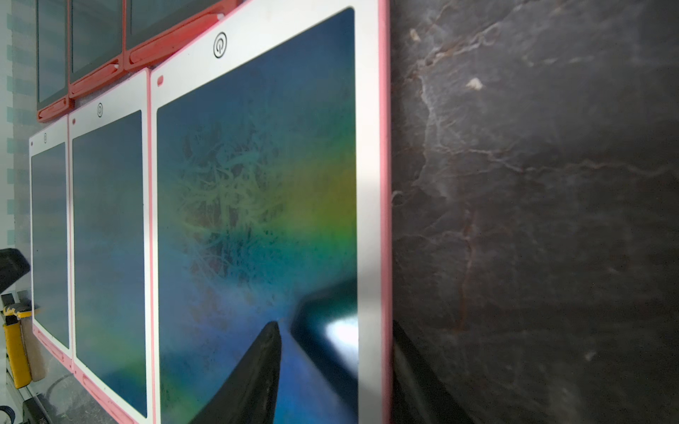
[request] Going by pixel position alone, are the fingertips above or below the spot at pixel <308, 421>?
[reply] Above.
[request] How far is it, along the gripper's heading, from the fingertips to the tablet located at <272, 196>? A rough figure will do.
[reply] Roughly 0.04 metres.
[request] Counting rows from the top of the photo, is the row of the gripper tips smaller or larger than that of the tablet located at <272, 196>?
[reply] Larger.
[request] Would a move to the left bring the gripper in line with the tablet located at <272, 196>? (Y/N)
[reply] Y.
